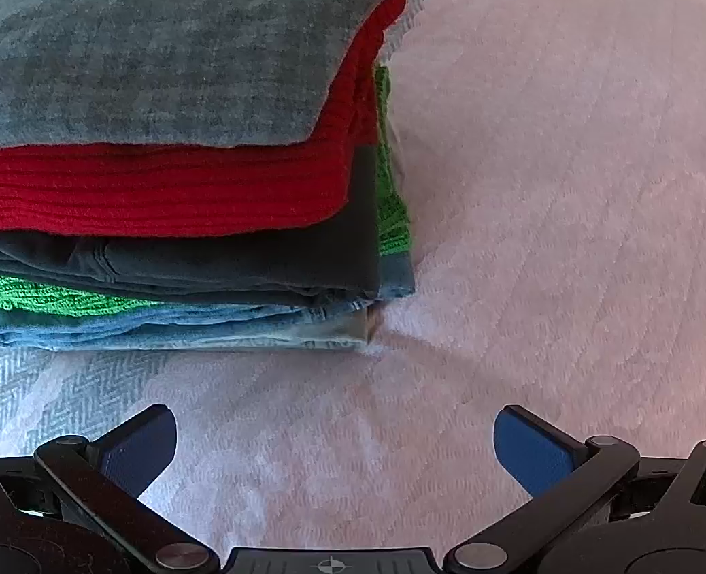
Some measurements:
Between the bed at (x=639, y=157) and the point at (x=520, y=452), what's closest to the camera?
point at (x=520, y=452)
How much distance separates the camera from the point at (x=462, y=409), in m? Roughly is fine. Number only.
0.30
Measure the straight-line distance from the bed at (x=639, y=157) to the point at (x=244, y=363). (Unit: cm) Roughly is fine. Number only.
34
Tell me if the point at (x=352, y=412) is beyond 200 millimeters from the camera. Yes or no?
Yes.
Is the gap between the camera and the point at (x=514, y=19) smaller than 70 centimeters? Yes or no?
Yes.
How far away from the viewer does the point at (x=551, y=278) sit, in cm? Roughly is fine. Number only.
33
